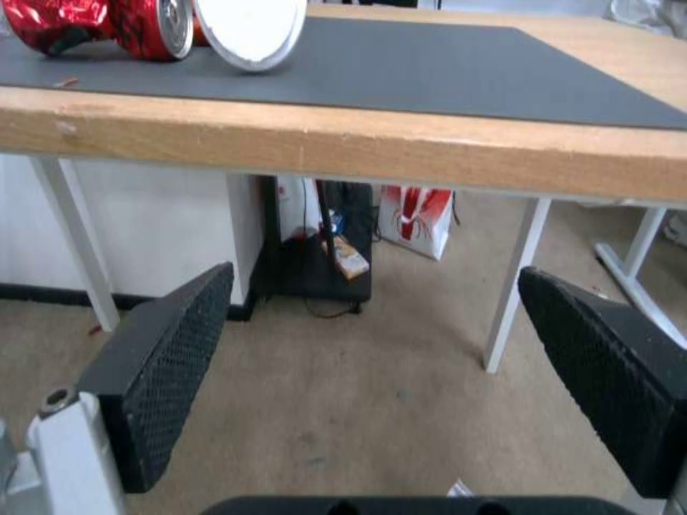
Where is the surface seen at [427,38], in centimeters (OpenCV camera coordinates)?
(11.2, -22.3, 46.1)

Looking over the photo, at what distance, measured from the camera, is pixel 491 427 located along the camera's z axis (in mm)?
918

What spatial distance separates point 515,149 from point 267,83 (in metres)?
0.182

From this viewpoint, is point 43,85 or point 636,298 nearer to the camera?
point 43,85

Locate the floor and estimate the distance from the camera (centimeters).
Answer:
(343, 400), 96.6 centimeters

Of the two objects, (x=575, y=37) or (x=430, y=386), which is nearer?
(x=575, y=37)

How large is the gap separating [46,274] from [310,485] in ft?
3.354

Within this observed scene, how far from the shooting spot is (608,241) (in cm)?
158.5

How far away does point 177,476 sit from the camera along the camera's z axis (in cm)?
80.8

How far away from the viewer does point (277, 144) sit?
0.205 metres

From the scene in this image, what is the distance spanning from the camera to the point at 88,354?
104.1 cm

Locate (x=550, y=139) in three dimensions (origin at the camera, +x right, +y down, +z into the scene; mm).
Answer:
(119, -52, 198)

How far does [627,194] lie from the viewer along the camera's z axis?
194mm

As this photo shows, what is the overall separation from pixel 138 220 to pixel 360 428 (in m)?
0.780

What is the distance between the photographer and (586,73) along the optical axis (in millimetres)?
324

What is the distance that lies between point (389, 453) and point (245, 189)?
71.4 cm

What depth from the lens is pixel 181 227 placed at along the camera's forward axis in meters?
1.021

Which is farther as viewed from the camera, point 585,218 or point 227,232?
point 585,218
